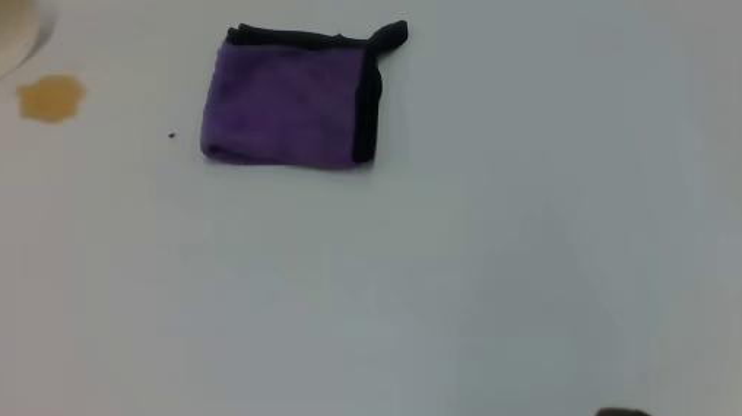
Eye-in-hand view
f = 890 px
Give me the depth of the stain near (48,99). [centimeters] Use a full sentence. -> From the lens, the stain near (48,99) is about 60 cm away.
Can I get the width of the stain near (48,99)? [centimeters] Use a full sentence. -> The width across the stain near (48,99) works out to 4 cm.
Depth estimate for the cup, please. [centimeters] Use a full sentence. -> From the lens, the cup is about 62 cm away.
